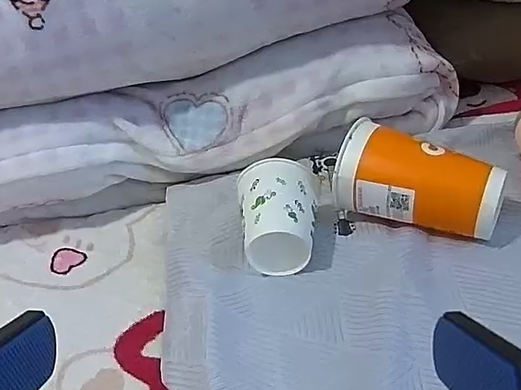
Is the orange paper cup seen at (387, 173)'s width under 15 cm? Yep.
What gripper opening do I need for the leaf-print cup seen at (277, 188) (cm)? Around 6.0 cm.
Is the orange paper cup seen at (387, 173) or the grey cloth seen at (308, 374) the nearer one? The grey cloth.
